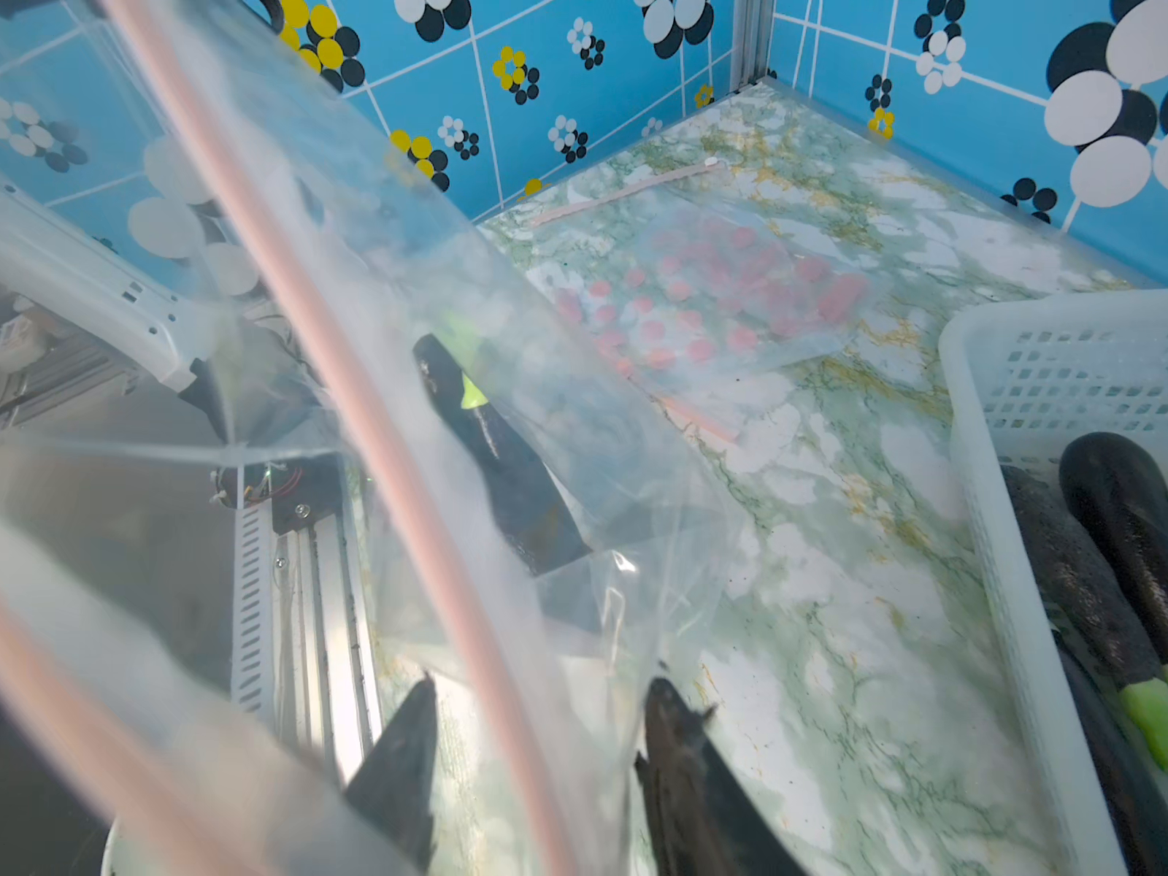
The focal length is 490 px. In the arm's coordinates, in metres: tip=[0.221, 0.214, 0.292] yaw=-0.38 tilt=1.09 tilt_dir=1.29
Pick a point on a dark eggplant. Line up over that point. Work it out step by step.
Dark eggplant: pixel (1076, 579)
Going straight down, the gripper lands at: (611, 771)
Offset right in the picture ≈ 0.283 m
Offset up in the picture ≈ 0.086 m
Picture right, in the arm's axes = (cos(yaw), sin(yaw)) = (cos(-0.38), sin(-0.38)) = (0.929, -0.371)
Picture up, in the arm's axes = (-sin(yaw), cos(yaw)) = (0.371, 0.929)
Move = offset right · picture right + offset up · picture up = 0.283 · (0.929, -0.371) + 0.086 · (0.371, 0.929) = (0.295, -0.025) m
Goal = tip + move = (0.221, 0.214) + (0.295, -0.025) = (0.516, 0.189) m
Distance to move = √(0.295² + (-0.025)²) = 0.296 m
Lined up before moving (within 0.02 m)? 0.296 ≥ 0.02, so no
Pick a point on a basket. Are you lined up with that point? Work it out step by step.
Basket: pixel (1066, 366)
Going straight down, the gripper lands at: (611, 771)
Offset right in the picture ≈ 0.318 m
Offset up in the picture ≈ 0.204 m
Picture right, in the arm's axes = (cos(yaw), sin(yaw)) = (cos(-0.38), sin(-0.38)) = (0.929, -0.371)
Picture up, in the arm's axes = (-sin(yaw), cos(yaw)) = (0.371, 0.929)
Move = offset right · picture right + offset up · picture up = 0.318 · (0.929, -0.371) + 0.204 · (0.371, 0.929) = (0.371, 0.072) m
Goal = tip + move = (0.221, 0.214) + (0.371, 0.072) = (0.592, 0.286) m
Distance to move = √(0.371² + 0.072²) = 0.378 m
Lined up (within 0.02 m)? 0.378 ≥ 0.02, so no
